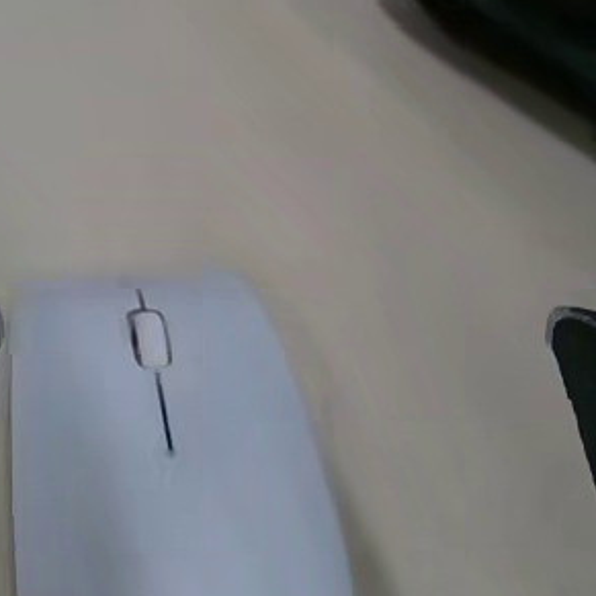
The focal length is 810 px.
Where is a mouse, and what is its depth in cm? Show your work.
Location: (177, 525)
Edges: (13, 527), (333, 505)
Span in pixels = sqrt((333 - 13)**2 + (527 - 505)**2) = 321 px
Actual span ~ 5.6 cm
Distance from the camera = focal length * actual span / span in pixels = 810 * 5.6 / 321 = 14.1 cm
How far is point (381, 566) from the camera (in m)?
0.145
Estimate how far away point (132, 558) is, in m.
0.134
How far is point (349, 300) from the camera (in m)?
0.191
